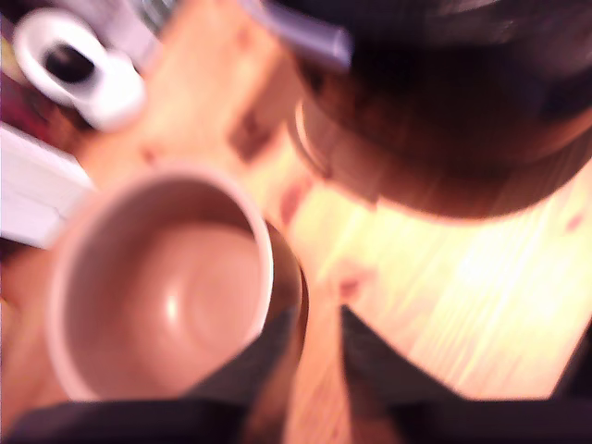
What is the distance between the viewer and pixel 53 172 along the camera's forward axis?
41.0 cm

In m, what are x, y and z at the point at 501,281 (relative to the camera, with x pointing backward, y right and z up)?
(-0.288, 0.139, -0.042)

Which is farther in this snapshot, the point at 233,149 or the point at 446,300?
the point at 233,149

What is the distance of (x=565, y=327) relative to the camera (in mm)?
268

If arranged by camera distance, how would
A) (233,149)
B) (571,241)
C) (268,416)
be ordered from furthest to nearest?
(233,149), (571,241), (268,416)

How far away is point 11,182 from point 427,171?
0.371m

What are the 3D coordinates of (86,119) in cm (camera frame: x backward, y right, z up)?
(-47.4, -23.9, 11.3)

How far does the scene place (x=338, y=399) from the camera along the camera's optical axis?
0.304 metres

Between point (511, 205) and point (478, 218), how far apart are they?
0.078ft

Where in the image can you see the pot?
(156, 286)

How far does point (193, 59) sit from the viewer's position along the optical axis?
1.532 ft

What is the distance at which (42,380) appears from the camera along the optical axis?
41.0cm

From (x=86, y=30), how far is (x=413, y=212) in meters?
0.369

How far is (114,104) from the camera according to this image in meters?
0.456

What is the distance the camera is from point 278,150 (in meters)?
0.389

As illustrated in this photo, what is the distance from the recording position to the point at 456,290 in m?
0.296

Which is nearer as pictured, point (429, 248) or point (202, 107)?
point (429, 248)

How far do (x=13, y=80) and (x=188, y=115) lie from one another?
7.28 inches
